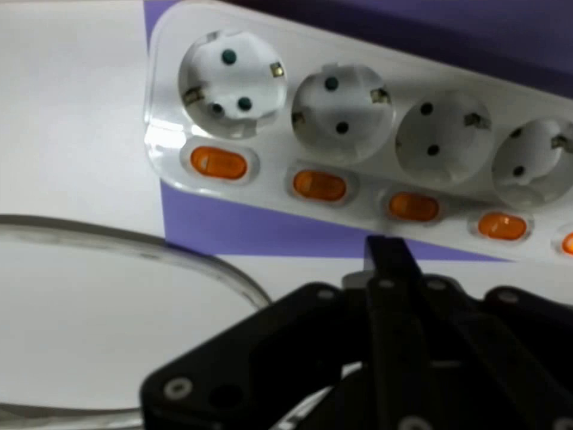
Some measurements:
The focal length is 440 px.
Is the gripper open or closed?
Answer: The gripper's black fingers appear to be closed, with their tips together.
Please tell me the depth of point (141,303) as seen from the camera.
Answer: 250 mm
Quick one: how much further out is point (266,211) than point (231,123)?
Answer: 49 mm
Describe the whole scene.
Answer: A white strip of round sockets with a row of coloured switches lies at an angle across a white and purple surface. A clear-rimmed, rounded object is partly visible on the left. A black gripper reaches in from the bottom, with its tip near the strip.
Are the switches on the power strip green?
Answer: No, the switches on the power strip are orange.
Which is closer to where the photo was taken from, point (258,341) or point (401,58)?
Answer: point (258,341)
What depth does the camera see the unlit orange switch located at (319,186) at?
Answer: 180 mm
